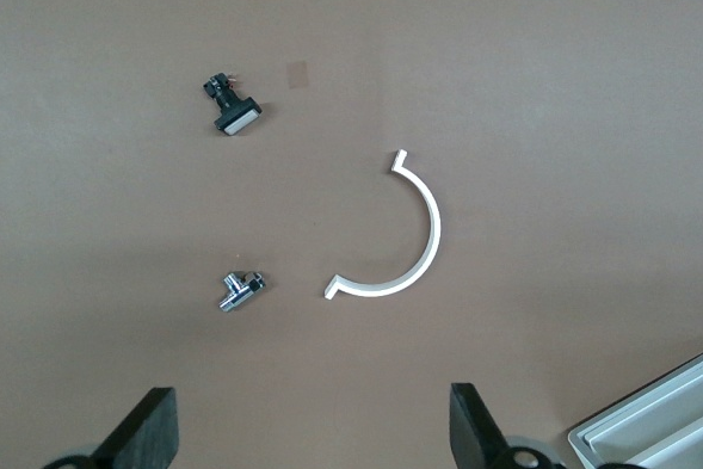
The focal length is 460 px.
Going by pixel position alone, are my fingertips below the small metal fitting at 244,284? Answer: yes
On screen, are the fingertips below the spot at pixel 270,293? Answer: yes
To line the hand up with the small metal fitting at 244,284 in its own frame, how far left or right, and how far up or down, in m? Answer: left by 0.109 and down by 0.046
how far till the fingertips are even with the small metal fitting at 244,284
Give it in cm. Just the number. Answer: 37.8
